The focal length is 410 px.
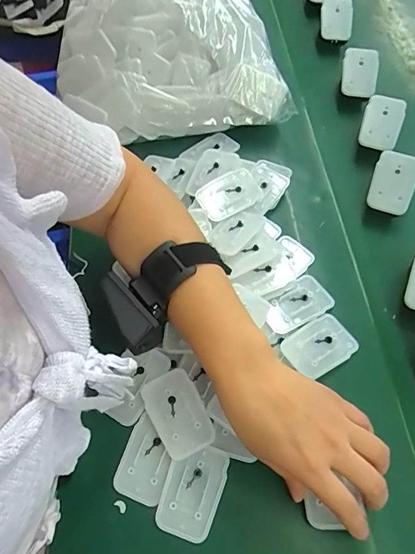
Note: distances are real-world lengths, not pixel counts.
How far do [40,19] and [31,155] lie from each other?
2.716ft

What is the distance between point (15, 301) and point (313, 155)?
15.06 inches

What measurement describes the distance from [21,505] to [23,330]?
0.093m

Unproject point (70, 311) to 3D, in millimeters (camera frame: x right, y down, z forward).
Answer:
(-79, 20, 235)

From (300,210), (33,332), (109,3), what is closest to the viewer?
(33,332)

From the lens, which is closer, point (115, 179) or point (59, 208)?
point (59, 208)

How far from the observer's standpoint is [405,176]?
0.446 metres

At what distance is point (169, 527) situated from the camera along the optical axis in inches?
12.33

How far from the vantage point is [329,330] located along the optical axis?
38.6cm

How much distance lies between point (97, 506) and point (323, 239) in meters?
0.335

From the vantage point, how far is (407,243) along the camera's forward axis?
0.448m

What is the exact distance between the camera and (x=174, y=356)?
379 millimetres

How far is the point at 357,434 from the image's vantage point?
0.293 meters

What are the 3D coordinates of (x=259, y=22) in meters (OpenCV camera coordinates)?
(0.060, -0.296, 0.499)

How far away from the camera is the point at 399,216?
45.6cm

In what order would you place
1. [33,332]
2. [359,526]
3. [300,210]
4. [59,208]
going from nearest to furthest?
[33,332] → [59,208] → [359,526] → [300,210]

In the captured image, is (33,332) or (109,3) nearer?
(33,332)

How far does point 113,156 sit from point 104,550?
1.000 feet

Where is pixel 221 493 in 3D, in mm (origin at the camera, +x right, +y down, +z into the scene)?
(11, 173, 326)

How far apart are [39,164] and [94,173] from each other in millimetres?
43

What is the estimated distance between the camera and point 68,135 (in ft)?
0.932

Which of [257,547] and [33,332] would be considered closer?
[33,332]

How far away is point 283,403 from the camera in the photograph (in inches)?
11.21
